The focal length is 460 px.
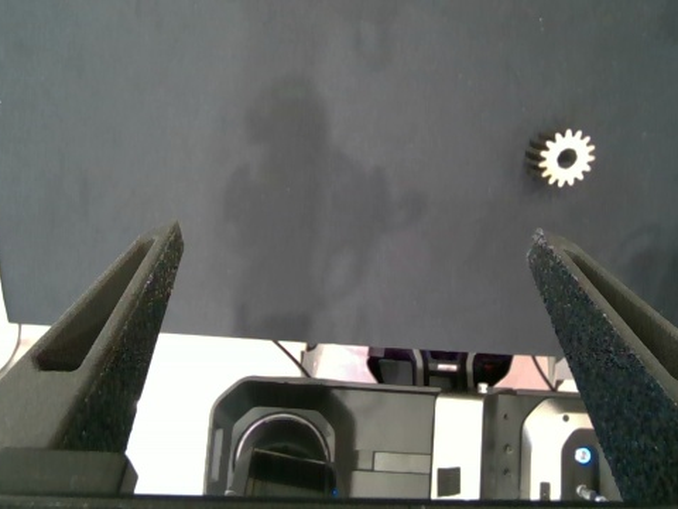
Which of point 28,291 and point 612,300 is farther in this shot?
point 28,291

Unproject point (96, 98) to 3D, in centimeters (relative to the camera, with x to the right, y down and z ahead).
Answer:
(-18.1, -11.6, 33.1)

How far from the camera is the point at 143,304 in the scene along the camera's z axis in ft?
0.311

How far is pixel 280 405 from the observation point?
0.465m

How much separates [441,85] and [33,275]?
366 mm

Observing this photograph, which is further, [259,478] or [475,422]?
[475,422]

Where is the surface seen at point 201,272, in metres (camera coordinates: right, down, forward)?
(-0.117, 0.015, 0.384)

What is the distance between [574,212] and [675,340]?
330mm

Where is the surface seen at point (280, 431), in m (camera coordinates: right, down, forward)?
(-0.057, 0.170, 0.436)

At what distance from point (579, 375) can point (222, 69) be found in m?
0.312

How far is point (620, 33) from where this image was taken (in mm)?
343

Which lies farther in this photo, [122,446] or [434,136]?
[434,136]

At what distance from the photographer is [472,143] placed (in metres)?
0.362

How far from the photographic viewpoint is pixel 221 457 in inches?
17.75

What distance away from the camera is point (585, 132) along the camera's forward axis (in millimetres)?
366

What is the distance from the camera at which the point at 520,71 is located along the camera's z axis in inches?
13.65

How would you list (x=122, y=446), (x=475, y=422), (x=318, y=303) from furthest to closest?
(x=475, y=422) > (x=318, y=303) > (x=122, y=446)

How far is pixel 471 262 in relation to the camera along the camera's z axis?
0.397 m

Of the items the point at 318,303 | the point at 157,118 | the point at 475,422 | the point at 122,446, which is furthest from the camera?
the point at 475,422

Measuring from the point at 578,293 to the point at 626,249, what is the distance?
356 mm

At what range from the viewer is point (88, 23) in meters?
0.314

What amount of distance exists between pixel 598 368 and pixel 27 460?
0.101 metres

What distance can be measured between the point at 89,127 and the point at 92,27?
70 millimetres
